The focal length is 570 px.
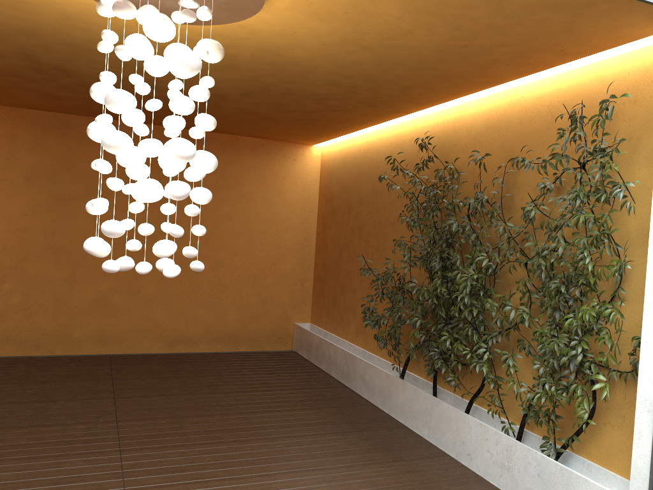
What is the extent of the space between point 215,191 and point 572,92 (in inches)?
197

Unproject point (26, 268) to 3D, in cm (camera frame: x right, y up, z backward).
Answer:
(-366, -28, -689)

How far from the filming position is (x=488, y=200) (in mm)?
4244

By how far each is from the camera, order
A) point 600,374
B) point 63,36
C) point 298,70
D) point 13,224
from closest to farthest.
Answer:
1. point 600,374
2. point 63,36
3. point 298,70
4. point 13,224

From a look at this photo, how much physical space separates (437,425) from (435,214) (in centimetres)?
179

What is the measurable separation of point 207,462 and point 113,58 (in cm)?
317

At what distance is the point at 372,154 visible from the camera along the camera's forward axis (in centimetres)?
673

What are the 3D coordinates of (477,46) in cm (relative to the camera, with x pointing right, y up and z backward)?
(96, 127, -360)

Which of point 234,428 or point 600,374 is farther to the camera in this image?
point 234,428

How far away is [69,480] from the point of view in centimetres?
373

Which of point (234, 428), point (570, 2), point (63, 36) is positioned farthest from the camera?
point (234, 428)

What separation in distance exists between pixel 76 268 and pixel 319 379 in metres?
3.35

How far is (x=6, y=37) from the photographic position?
4.06 m

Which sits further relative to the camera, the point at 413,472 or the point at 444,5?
the point at 413,472

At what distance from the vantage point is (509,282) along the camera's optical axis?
4413mm

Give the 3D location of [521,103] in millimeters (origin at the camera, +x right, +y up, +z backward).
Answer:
(1517, 1101, -4389)

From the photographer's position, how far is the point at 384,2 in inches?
119

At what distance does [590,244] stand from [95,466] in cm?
364

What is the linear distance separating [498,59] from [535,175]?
0.92 metres

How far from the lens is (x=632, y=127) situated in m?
3.47

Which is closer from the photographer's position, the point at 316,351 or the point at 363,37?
the point at 363,37

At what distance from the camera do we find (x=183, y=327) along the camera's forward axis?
7643 millimetres

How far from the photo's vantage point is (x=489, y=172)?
471 centimetres
